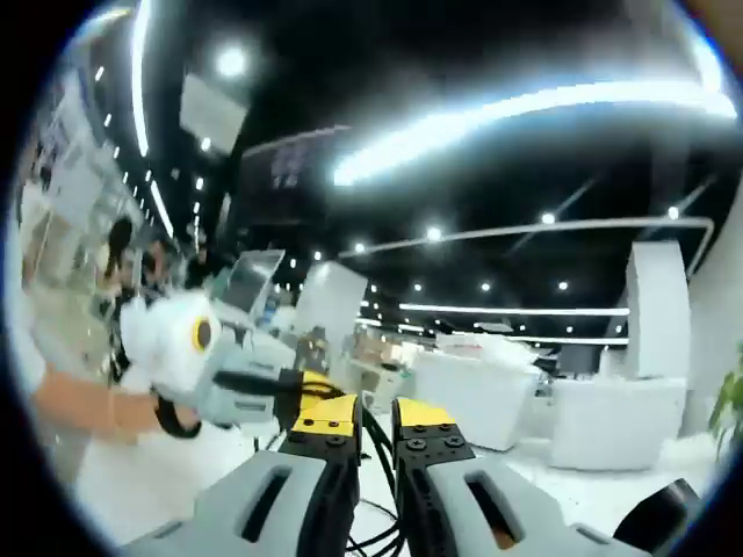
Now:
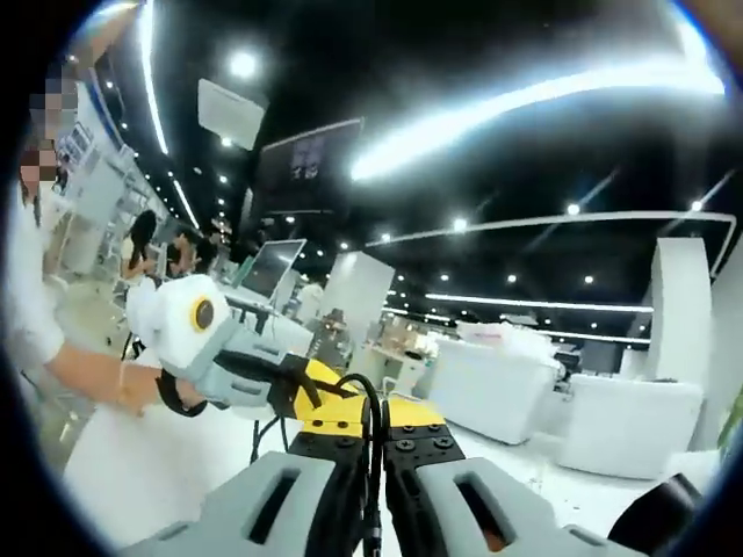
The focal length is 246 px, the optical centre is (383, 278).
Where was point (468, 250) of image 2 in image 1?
[444, 259]
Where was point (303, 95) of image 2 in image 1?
[285, 101]
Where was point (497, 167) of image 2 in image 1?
[474, 177]
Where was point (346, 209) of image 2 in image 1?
[324, 218]
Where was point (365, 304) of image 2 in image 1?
[339, 316]
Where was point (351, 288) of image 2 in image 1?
[324, 300]
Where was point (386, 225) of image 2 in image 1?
[363, 235]
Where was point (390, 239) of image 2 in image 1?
[366, 249]
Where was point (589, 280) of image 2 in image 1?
[563, 286]
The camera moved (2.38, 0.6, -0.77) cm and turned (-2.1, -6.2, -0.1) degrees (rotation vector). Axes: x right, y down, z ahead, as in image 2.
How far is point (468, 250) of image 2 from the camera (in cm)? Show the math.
In image 1: (444, 259)
Lens distortion: small
With the camera's turn undone = (444, 259) rotated by (2.1, 6.2, 0.1) degrees = (473, 249)
Shift in x = 473 - 468 = 5 px, too small to triangulate
Depth by eye ≈ 414.1 cm
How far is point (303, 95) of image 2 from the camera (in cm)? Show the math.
In image 1: (285, 101)
Lens distortion: too large to triangulate
Depth by eye ≈ 192.7 cm
